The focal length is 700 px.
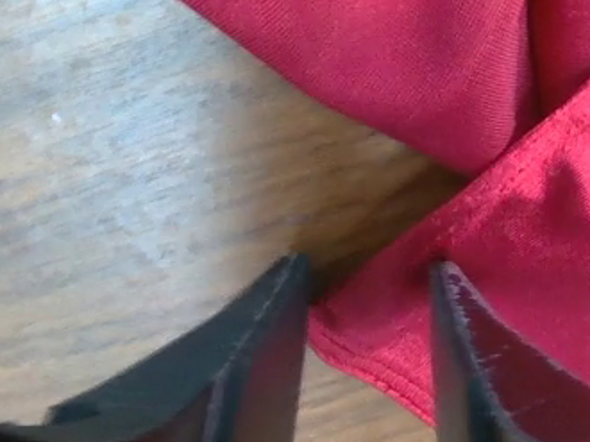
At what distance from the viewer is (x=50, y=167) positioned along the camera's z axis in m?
0.146

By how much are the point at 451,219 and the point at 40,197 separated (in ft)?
0.271

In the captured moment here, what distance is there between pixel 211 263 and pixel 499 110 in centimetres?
6.9

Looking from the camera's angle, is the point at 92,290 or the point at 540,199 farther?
the point at 92,290

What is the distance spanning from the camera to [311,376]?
0.089m

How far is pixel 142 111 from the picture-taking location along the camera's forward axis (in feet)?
0.457

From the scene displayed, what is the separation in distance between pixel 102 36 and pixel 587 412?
4.15 inches

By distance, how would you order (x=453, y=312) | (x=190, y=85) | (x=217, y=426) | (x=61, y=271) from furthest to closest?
(x=61, y=271)
(x=190, y=85)
(x=453, y=312)
(x=217, y=426)

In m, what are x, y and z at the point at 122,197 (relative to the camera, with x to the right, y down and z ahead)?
(-0.034, -0.005, 0.148)

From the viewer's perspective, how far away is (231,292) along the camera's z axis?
15.8 centimetres

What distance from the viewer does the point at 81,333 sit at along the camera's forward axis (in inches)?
6.49

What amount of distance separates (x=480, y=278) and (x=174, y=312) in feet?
0.221

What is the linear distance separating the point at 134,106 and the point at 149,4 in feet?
0.066

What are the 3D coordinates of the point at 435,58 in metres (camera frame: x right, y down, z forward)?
(0.025, -0.029, 0.122)

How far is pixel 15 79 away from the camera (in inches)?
5.40

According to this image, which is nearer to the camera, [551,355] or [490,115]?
[490,115]

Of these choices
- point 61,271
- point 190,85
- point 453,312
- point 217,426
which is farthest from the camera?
point 61,271

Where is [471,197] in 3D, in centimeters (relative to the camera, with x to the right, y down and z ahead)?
(3.5, -0.5, 13.5)

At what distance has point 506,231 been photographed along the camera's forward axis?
0.140 m

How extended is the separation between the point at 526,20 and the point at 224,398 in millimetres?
83

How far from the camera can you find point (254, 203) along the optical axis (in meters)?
0.147

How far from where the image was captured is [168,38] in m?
0.132

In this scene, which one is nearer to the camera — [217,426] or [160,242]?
[217,426]
